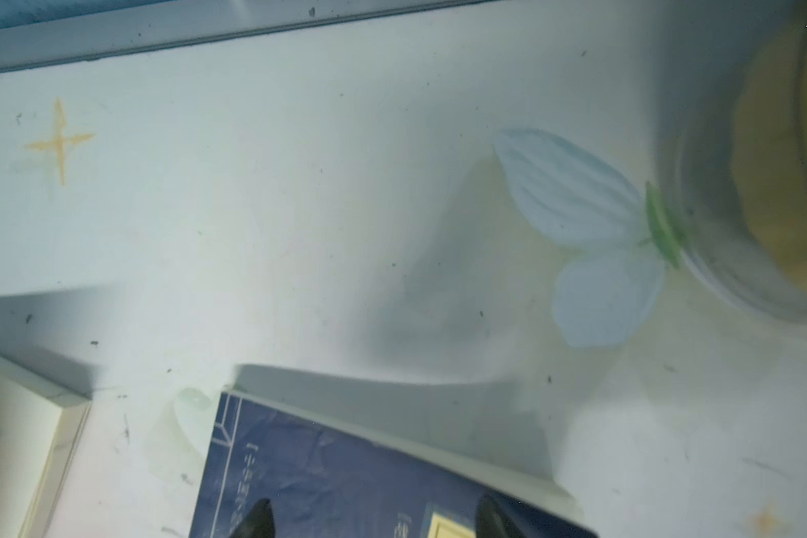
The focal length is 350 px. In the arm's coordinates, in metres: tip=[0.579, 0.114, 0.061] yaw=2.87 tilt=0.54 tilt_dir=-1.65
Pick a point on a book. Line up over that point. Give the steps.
Book: pixel (10, 420)
Where the gripper would land: (371, 467)
Error right in the picture ~ -0.145 m
Error up in the picture ~ 0.010 m
Picture right, in the arm's axes = (cos(yaw), sin(yaw)) = (cos(2.87), sin(2.87)) = (-0.963, 0.268)
Picture up, in the arm's axes = (-sin(yaw), cos(yaw)) = (-0.268, -0.963)
Move = error right * picture right + error up * picture up = -0.145 * (-0.963, 0.268) + 0.010 * (-0.268, -0.963) = (0.137, -0.048) m
Goal = tip + move = (0.579, 0.114) + (0.137, -0.048) = (0.716, 0.066) m
Length of the move = sqrt(0.137**2 + (-0.048)**2) = 0.145 m
Already lined up (within 0.02 m)? 0.145 >= 0.02, so no
